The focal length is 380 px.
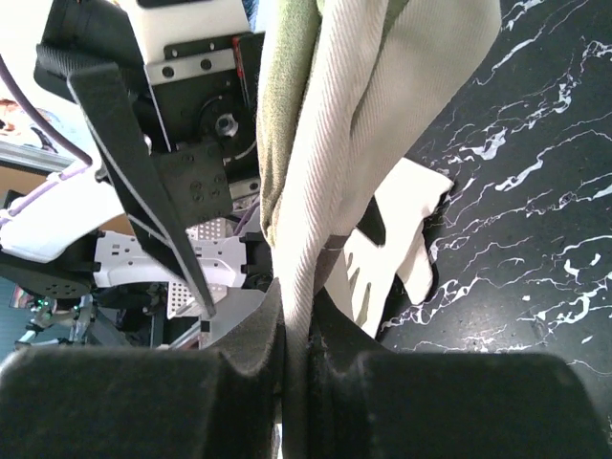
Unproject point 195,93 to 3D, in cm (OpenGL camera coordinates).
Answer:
(-6.1, 7.7, -20.4)

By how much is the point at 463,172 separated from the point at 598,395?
0.847ft

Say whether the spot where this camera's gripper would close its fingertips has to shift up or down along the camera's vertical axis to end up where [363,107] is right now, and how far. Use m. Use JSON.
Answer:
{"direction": "up", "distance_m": 0.050}

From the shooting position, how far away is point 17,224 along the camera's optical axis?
385 millimetres

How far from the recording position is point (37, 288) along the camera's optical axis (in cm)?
44.1

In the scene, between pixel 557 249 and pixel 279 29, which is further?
pixel 557 249

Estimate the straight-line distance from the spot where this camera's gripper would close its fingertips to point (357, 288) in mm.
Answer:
395

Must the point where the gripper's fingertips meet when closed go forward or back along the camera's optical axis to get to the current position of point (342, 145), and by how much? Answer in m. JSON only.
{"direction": "back", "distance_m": 0.065}

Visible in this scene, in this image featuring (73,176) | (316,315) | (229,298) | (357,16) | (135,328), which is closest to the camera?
(357,16)

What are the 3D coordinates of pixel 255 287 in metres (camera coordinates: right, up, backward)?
(-0.075, -0.080, -0.557)

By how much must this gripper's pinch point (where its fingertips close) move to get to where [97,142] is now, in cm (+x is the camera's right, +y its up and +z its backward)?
(-9.3, 6.1, -2.0)

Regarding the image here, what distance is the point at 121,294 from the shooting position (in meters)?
3.034

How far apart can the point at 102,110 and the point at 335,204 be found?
0.133 metres

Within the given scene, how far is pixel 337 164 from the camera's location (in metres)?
0.084

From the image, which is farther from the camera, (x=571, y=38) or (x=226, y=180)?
(x=571, y=38)

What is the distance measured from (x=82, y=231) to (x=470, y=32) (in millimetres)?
405

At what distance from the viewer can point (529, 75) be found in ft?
1.329

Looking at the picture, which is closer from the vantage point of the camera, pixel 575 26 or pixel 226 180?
pixel 226 180

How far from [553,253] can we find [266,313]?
1.153ft

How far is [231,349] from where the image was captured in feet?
0.249

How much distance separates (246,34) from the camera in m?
0.191

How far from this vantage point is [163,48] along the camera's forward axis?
187 millimetres

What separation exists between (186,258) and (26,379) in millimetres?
144

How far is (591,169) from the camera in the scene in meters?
0.340

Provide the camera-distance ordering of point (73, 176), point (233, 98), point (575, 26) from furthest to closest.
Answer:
point (575, 26), point (73, 176), point (233, 98)

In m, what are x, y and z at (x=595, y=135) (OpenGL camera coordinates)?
(0.267, 0.091, -0.343)

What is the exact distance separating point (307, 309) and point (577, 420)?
71 mm
